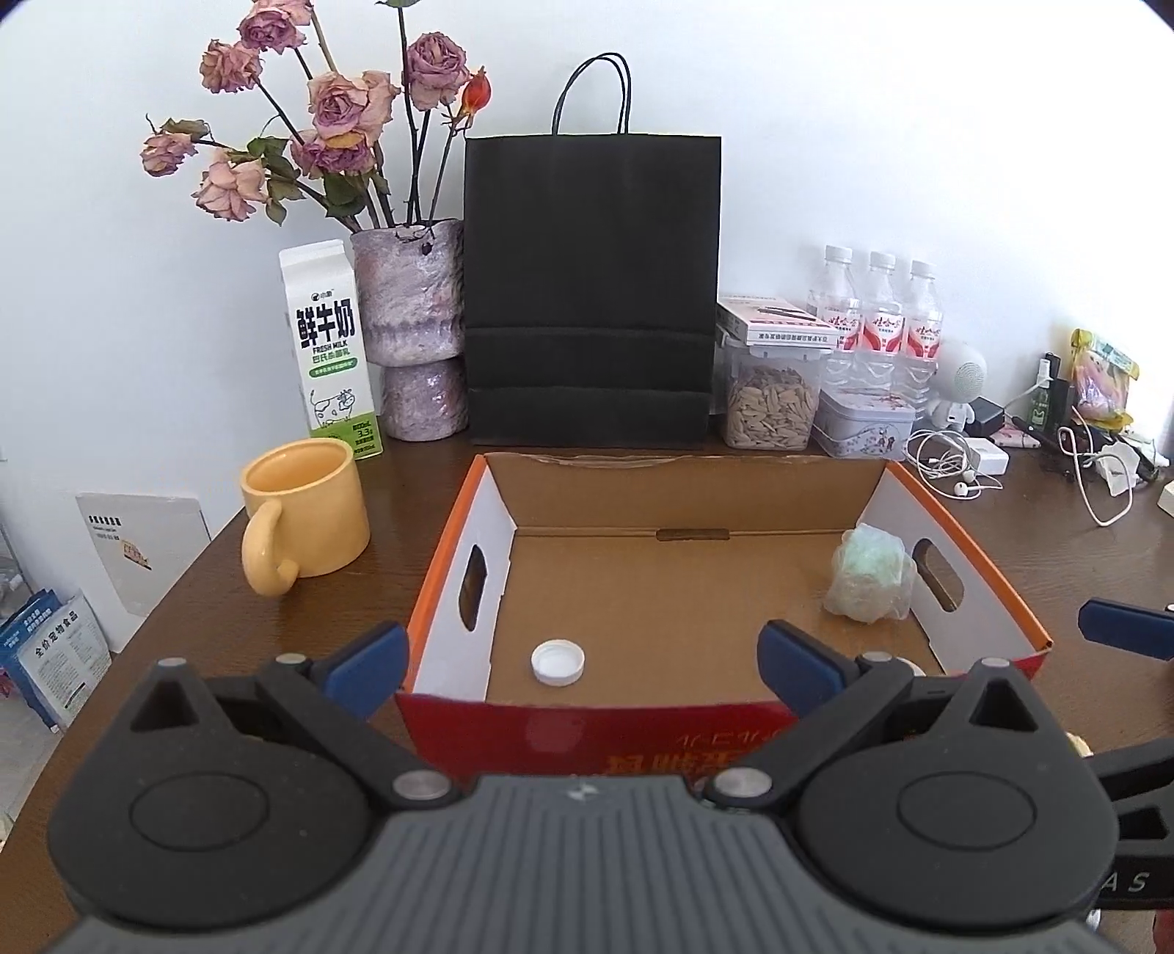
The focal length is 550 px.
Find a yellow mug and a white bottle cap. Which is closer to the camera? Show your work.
Yellow mug: at (303, 492), depth ≈ 34.9 cm
White bottle cap: at (556, 664), depth ≈ 29.9 cm
Compare the depths: 29.9 < 34.9
Closer to the camera: white bottle cap
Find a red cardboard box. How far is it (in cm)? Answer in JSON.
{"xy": [662, 564], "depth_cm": 39.7}
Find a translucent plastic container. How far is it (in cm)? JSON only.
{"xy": [772, 385], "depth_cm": 54.3}
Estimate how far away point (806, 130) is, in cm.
50.7
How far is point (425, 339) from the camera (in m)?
0.534
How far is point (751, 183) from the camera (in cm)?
54.6
